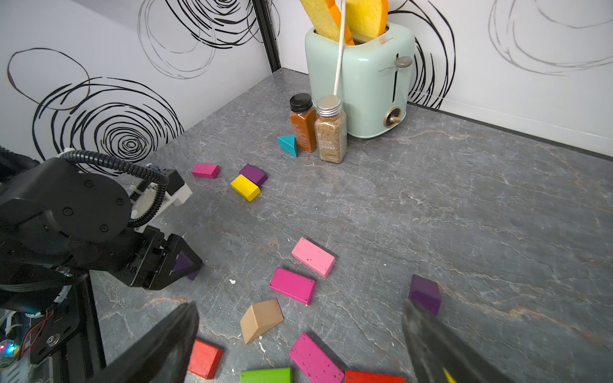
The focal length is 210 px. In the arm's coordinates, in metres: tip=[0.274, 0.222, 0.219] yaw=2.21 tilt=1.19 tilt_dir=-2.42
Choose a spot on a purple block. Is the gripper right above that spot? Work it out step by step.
Purple block: pixel (424, 293)
Where the gripper would land: (338, 361)
Error right in the picture ≈ 0.107 m
Error up in the picture ≈ 0.055 m
Picture right, in the arm's axes = (cos(yaw), sin(yaw)) = (cos(2.21), sin(2.21)) = (-0.597, 0.803)
Picture up, in the arm's axes = (-sin(yaw), cos(yaw)) = (-0.803, -0.597)
Move = error right · picture right + error up · picture up = 0.107 · (-0.597, 0.803) + 0.055 · (-0.803, -0.597) = (-0.108, 0.053) m
Goal = tip + move = (0.274, 0.222) + (-0.108, 0.053) = (0.166, 0.275) m
Distance to move = √((-0.108)² + 0.053²) = 0.120 m
Lined up (within 0.02 m)? 0.120 ≥ 0.02, so no
